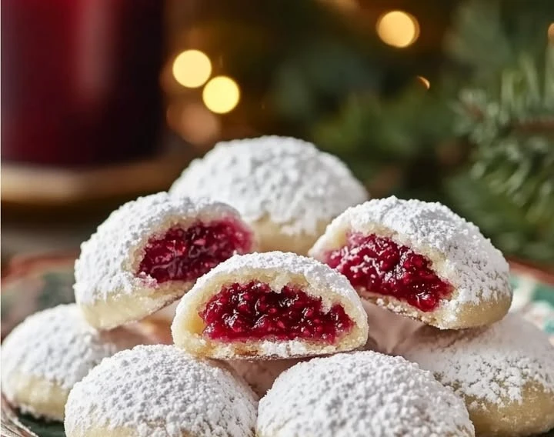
### How far does the camera sit from the raspberry jam filling seen at (271, 315)?
Along the camera's viewing axis, the raspberry jam filling seen at (271, 315) is 27.4 cm out.

### Tell me the distance from the viewpoint to the spot at pixel (449, 313).
In camera coordinates, the spot at pixel (449, 313) has a depth of 27.8 cm.

### Depth estimate for the halved cookie seen at (418, 261), please.
Relative to the camera, the halved cookie seen at (418, 261) sits at a depth of 28.2 cm.

